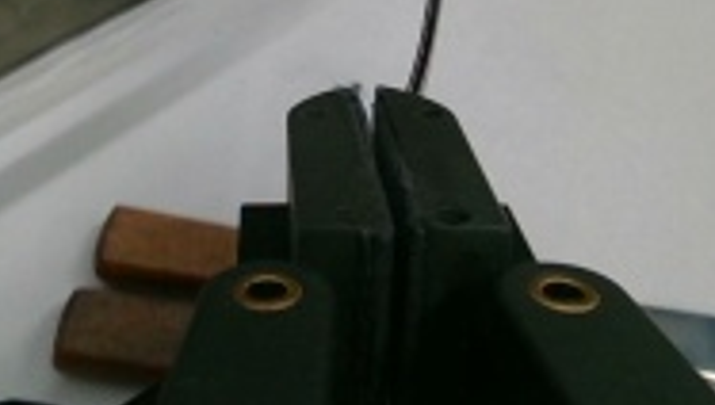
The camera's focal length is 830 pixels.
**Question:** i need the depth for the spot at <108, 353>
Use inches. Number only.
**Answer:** 6.1

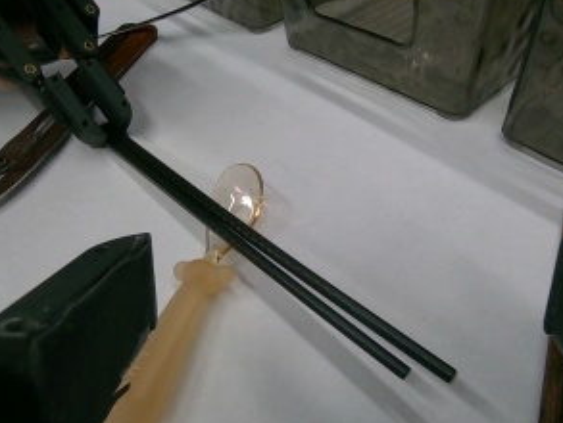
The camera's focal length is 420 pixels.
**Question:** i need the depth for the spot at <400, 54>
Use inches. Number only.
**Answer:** 8.8

